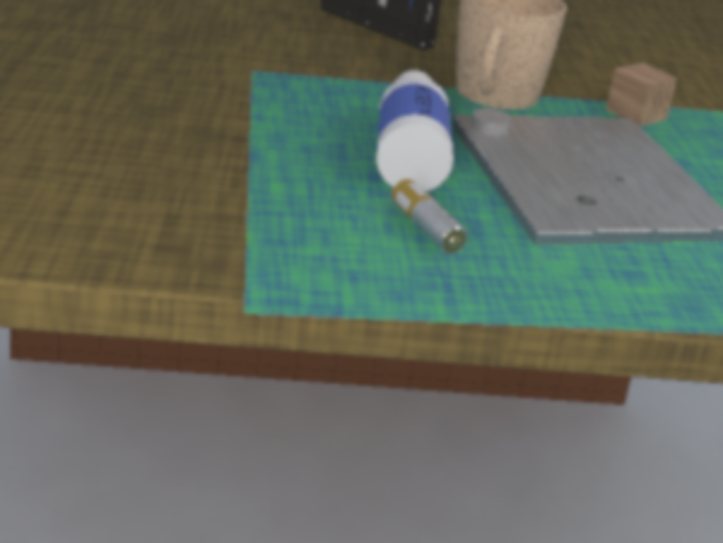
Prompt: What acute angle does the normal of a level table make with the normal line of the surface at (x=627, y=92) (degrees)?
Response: 89

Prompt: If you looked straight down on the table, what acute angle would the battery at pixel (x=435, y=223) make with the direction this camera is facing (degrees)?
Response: 29

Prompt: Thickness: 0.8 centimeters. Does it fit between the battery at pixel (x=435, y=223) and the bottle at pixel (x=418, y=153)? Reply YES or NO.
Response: YES

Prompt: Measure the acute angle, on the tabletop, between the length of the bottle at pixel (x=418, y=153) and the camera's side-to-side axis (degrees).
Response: 88

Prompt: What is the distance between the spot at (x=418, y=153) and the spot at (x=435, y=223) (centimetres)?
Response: 6.9

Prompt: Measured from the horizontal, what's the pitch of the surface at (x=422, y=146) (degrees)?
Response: 90

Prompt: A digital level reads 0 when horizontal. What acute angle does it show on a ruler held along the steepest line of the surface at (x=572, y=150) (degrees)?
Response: 0

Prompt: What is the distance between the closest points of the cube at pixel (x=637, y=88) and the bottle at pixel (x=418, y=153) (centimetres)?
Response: 16.3

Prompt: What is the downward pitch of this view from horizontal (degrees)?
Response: 31

